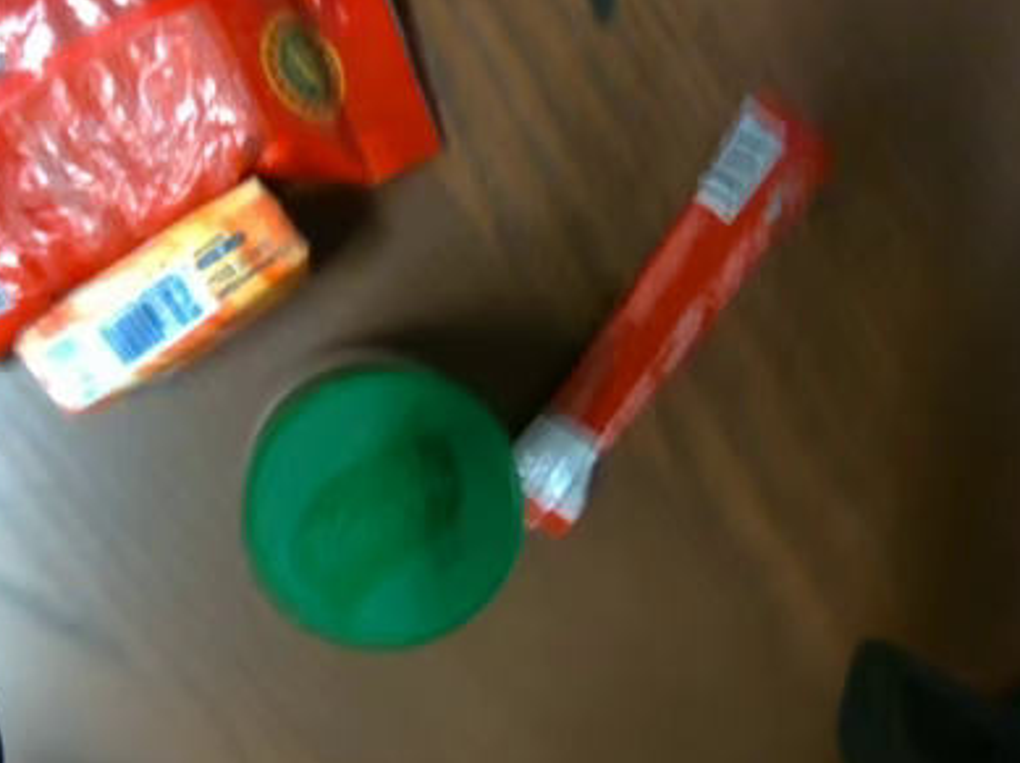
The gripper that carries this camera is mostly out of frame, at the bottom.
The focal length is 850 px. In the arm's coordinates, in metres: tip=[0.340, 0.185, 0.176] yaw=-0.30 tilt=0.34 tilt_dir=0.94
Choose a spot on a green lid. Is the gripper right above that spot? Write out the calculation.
Green lid: pixel (384, 486)
Spot straight below the gripper: (350, 536)
Offset right in the picture: about 0.008 m
Offset up in the picture: about 0.011 m
Picture right, in the arm's axes = (cos(yaw), sin(yaw)) = (cos(-0.30), sin(-0.30)) = (0.955, -0.296)
Picture up, in the arm's axes = (-sin(yaw), cos(yaw)) = (0.296, 0.955)
Move = offset right * picture right + offset up * picture up = 0.008 * (0.955, -0.296) + 0.011 * (0.296, 0.955) = (0.011, 0.008) m
Goal = tip + move = (0.340, 0.185) + (0.011, 0.008) = (0.351, 0.193) m
Distance to move = sqrt(0.011^2 + 0.008^2) = 0.014 m
Lined up (within 0.02 m)? 0.014 < 0.02, so yes
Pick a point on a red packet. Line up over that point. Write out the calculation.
Red packet: pixel (761, 179)
Spot straight below the gripper: (350, 536)
Offset right in the picture: about 0.137 m
Offset up in the picture: about 0.093 m
Picture right, in the arm's axes = (cos(yaw), sin(yaw)) = (cos(-0.30), sin(-0.30)) = (0.955, -0.296)
Picture up, in the arm's axes = (-sin(yaw), cos(yaw)) = (0.296, 0.955)
Move = offset right * picture right + offset up * picture up = 0.137 * (0.955, -0.296) + 0.093 * (0.296, 0.955) = (0.158, 0.048) m
Goal = tip + move = (0.340, 0.185) + (0.158, 0.048) = (0.498, 0.233) m
Distance to move = sqrt(0.158^2 + 0.048^2) = 0.165 m
Lined up already (within 0.02 m)? 0.165 >= 0.02, so no
